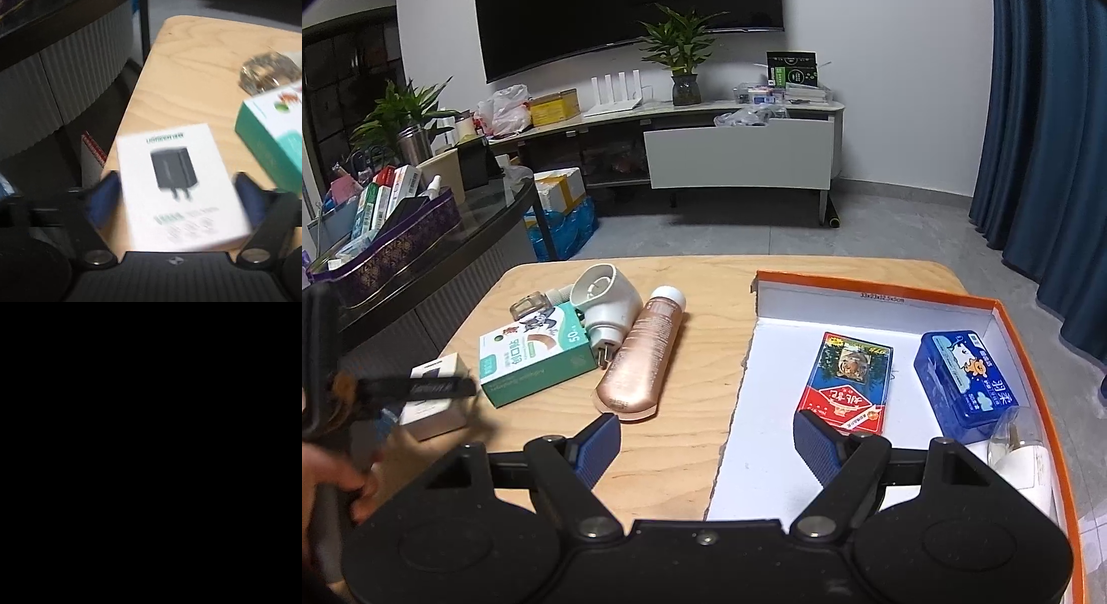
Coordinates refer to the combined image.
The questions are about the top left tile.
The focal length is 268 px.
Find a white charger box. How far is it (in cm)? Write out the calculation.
Position in the image: (179, 179)
Edges: (124, 200), (232, 182)
Span in pixels = sqrt((232 - 124)^2 + (200 - 182)^2) = 109 px
Actual span ≈ 5.9 cm
Depth = focal length * actual span / span in pixels = 268 * 5.9 / 109 = 14.5 cm
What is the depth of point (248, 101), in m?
0.182
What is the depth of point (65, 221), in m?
0.075
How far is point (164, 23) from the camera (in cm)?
31.6
